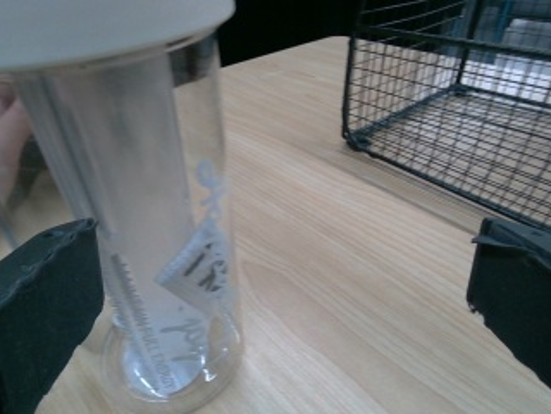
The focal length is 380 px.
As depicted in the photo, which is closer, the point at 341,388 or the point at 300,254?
the point at 341,388

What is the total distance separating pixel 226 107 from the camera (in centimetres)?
41.8

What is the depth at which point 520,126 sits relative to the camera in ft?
1.193

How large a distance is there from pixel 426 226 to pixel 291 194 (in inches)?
3.73

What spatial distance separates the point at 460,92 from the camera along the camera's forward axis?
0.431 metres

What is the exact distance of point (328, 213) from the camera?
265mm

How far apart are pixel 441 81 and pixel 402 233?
0.293 m

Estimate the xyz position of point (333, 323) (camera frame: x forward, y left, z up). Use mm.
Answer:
(192, -29, -59)

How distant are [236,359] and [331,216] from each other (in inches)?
4.77

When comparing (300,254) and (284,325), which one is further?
(300,254)

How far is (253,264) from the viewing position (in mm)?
226

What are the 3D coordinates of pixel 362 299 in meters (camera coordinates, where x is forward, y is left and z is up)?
(0.204, -0.046, -0.050)

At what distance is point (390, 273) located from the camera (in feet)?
0.717

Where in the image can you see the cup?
[148, 214]

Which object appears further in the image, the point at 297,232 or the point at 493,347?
the point at 297,232

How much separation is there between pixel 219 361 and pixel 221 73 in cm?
43.0

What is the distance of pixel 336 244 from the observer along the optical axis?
0.239 m

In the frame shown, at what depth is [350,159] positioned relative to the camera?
0.320 m
